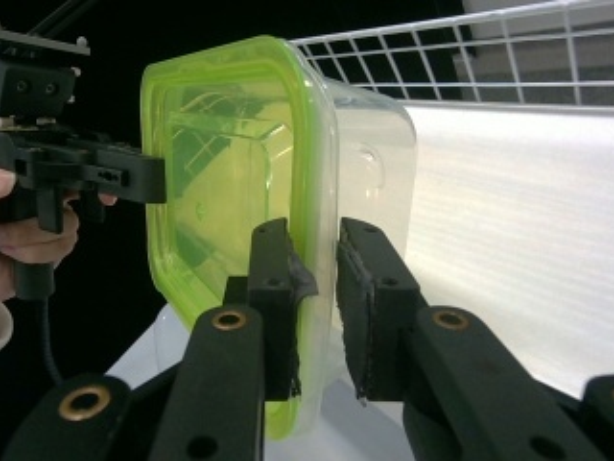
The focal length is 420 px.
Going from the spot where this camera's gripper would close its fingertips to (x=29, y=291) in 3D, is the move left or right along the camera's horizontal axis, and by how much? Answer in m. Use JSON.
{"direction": "left", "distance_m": 0.188}

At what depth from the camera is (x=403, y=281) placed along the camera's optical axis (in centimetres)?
7.5

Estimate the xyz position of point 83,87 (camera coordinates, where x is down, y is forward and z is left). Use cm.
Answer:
(-36.3, 101.7, 56.7)

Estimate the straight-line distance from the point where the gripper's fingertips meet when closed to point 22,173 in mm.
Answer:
184

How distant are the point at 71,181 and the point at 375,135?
16.4 cm

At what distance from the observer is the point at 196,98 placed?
181 mm

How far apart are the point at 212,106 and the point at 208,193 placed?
0.137 ft

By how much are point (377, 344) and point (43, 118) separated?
10.49 inches

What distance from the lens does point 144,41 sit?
1.071m

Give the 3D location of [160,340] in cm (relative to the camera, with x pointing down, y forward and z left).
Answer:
(15.2, 56.2, 20.2)

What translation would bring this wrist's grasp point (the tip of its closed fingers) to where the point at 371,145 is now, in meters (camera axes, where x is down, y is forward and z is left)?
(-0.041, 0.056, -0.024)

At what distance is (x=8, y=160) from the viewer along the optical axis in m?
0.209

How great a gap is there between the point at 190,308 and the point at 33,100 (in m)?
0.161

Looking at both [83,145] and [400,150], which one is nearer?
[400,150]

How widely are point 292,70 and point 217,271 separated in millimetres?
135

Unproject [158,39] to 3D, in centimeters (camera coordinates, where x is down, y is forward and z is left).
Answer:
(-51.3, 109.0, 39.9)

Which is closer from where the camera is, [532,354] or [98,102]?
[532,354]

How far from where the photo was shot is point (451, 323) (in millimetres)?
70

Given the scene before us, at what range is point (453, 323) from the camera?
7.0cm

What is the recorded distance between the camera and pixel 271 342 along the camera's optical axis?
75 mm

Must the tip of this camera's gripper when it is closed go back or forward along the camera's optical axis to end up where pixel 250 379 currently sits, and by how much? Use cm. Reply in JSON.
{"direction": "back", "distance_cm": 5.8}

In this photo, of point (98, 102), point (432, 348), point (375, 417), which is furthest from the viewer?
point (98, 102)

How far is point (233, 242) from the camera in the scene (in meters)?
0.198

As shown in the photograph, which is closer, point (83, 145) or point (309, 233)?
point (309, 233)

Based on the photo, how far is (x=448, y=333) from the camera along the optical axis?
65 mm

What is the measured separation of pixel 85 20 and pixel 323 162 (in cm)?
114.0

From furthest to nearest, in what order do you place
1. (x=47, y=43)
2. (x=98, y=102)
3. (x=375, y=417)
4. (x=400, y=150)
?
(x=98, y=102)
(x=375, y=417)
(x=47, y=43)
(x=400, y=150)
